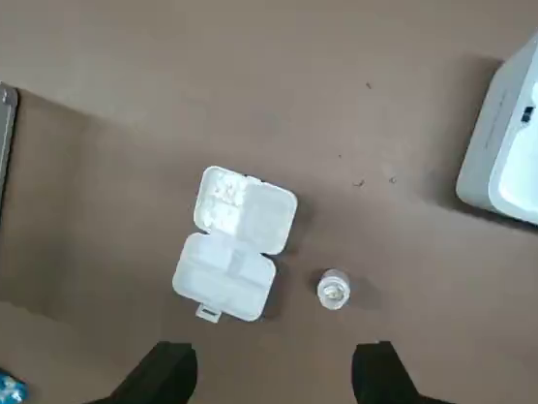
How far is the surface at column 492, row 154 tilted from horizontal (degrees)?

88°

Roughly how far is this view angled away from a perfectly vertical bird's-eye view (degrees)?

13°

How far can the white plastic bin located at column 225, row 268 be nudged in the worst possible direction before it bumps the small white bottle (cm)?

5.1cm

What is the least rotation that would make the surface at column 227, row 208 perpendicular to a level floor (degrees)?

83°

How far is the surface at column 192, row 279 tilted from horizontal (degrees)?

14°

